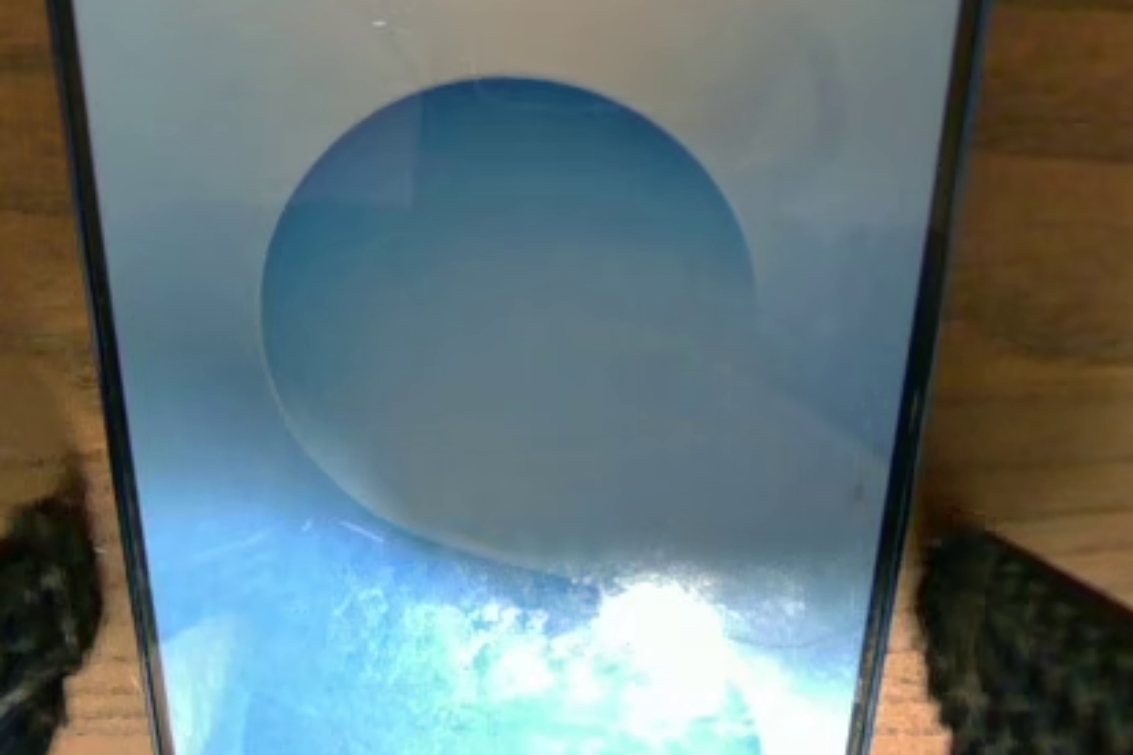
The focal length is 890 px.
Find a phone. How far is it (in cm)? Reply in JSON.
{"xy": [518, 31], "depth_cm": 7.2}
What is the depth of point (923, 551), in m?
0.094
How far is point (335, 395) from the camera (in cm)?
8.2
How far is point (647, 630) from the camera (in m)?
0.090
